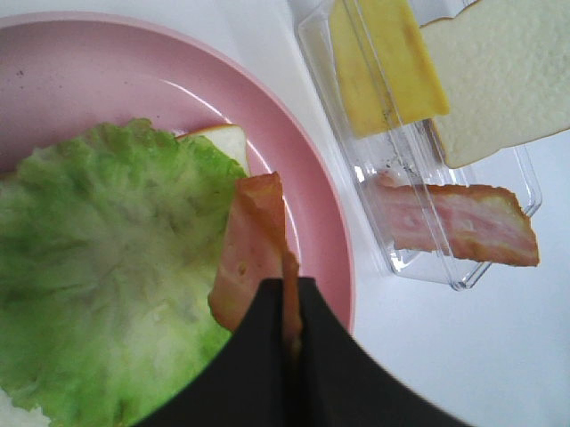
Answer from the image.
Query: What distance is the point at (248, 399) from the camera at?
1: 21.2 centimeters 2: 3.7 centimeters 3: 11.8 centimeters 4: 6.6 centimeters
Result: 4: 6.6 centimeters
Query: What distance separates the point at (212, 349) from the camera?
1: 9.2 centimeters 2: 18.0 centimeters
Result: 2: 18.0 centimeters
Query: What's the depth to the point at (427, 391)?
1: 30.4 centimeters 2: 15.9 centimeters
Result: 1: 30.4 centimeters
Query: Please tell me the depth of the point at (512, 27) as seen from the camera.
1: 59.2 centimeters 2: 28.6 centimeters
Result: 2: 28.6 centimeters
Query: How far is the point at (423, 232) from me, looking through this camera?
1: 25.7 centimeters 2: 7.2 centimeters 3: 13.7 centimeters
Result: 1: 25.7 centimeters
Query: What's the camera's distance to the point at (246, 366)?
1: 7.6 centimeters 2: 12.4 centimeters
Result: 1: 7.6 centimeters
